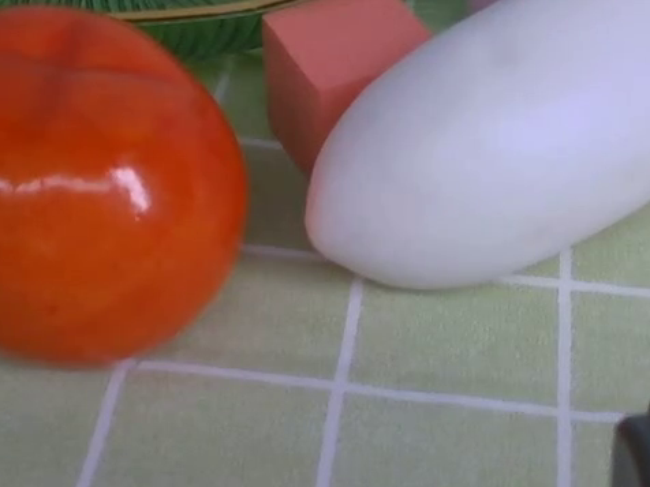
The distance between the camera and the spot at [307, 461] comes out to 26 centimeters.
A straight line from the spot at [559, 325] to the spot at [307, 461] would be 7 centimeters long.
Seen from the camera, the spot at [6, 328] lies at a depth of 25 centimeters.
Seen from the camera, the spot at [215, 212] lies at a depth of 26 centimeters.
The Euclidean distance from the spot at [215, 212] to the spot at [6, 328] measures 5 centimeters.
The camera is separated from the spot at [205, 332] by 28 centimeters.
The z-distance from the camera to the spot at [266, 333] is 28 centimeters.
